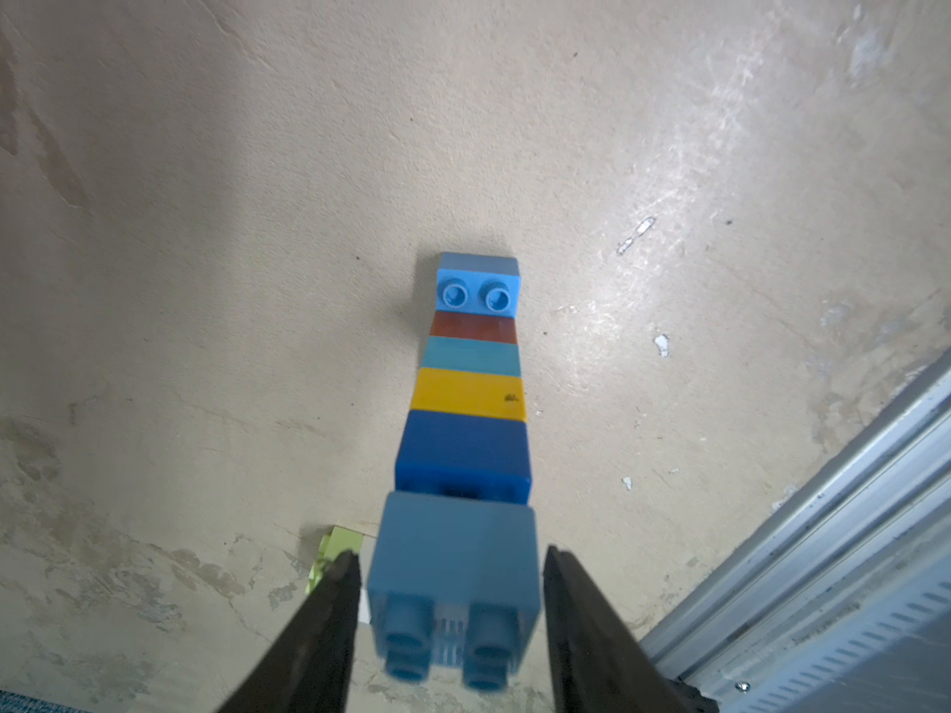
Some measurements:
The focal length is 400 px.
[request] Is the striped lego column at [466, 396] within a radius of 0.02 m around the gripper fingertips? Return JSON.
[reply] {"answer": false}
